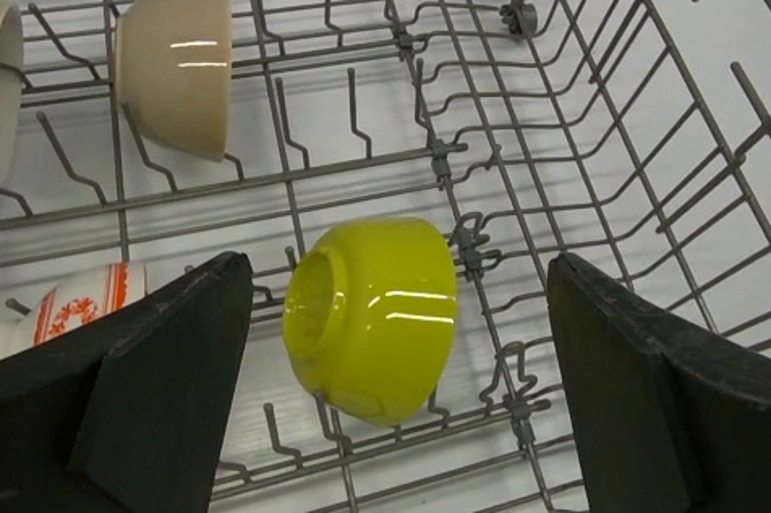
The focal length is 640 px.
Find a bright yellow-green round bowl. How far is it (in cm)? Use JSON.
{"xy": [373, 316], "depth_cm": 28.9}
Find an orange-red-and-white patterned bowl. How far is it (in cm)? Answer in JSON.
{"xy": [63, 308], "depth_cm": 27.0}
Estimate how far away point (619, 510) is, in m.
0.099
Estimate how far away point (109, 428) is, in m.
0.083
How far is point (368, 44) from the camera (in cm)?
49.2
